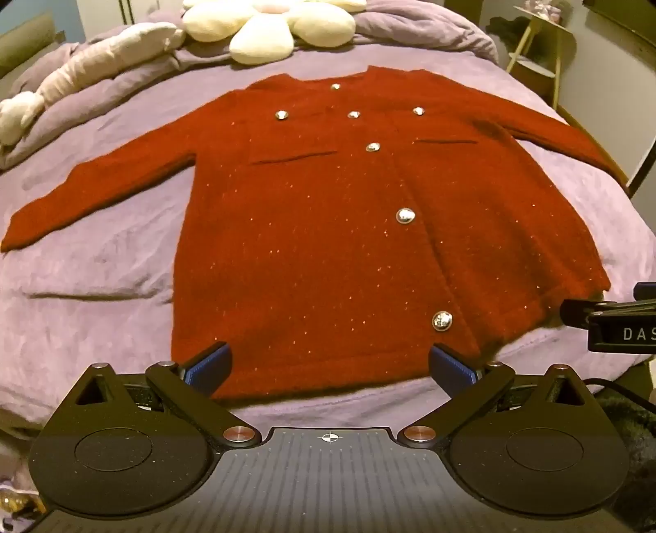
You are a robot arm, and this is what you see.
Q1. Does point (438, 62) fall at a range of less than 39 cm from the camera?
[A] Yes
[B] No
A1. B

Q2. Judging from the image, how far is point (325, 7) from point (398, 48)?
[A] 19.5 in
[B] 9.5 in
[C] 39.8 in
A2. B

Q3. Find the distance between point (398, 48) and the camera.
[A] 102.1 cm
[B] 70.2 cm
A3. B

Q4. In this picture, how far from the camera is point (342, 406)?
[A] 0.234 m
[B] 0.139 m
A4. A

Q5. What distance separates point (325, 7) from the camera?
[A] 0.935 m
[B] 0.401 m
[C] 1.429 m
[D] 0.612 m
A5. D

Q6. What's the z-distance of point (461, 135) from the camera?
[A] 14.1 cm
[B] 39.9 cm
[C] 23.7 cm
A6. B

